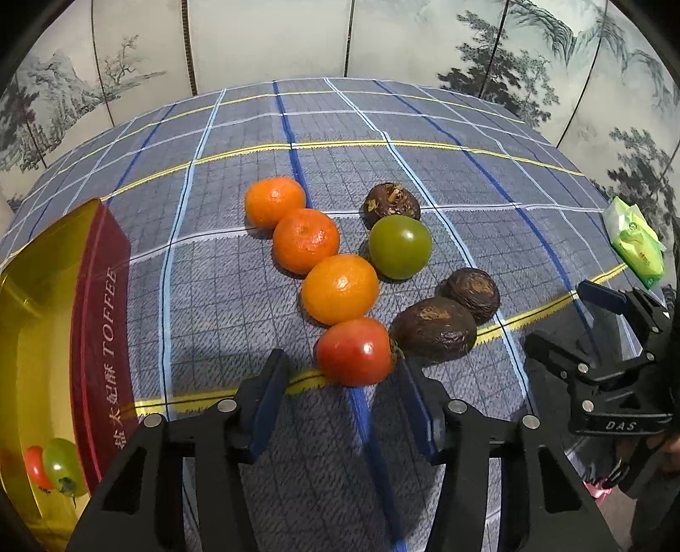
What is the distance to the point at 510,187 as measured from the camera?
0.236 meters

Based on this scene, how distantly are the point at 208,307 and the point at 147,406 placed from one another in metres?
0.070

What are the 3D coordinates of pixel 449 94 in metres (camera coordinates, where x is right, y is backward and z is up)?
(0.263, -0.458, 0.462)

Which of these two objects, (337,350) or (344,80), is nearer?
(337,350)

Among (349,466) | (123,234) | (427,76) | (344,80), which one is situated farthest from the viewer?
(427,76)

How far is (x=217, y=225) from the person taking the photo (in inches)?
6.65

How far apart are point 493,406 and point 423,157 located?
0.786 ft

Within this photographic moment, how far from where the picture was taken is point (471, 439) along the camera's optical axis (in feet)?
0.190

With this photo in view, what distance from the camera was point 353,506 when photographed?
0.085m

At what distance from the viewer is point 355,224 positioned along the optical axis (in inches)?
7.00

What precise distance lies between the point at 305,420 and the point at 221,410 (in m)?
0.048

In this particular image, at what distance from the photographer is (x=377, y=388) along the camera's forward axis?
0.121 m

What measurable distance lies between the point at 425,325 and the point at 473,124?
41.9 centimetres

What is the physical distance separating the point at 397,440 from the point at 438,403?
0.047 metres

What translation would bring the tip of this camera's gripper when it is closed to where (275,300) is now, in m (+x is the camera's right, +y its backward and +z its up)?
(-0.035, -0.010, 0.027)

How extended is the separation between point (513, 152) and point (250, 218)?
39.9 centimetres

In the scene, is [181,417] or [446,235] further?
[446,235]

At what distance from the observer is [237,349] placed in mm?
124

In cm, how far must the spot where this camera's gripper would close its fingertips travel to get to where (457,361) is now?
6.6

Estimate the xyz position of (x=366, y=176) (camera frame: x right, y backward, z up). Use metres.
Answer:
(0.023, -0.211, 0.095)

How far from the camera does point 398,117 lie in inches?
11.95

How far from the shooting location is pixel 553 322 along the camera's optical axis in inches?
5.81

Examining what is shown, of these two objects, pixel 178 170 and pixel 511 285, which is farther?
pixel 178 170

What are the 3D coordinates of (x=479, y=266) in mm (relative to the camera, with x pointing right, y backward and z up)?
(100, -168, 14)

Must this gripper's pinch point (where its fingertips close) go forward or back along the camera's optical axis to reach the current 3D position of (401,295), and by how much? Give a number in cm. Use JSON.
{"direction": "forward", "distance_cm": 2.0}

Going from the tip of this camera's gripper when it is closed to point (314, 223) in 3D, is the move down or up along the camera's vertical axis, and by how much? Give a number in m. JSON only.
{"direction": "up", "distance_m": 0.068}

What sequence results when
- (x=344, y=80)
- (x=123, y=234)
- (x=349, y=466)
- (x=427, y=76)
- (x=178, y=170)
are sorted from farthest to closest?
(x=427, y=76)
(x=344, y=80)
(x=178, y=170)
(x=123, y=234)
(x=349, y=466)
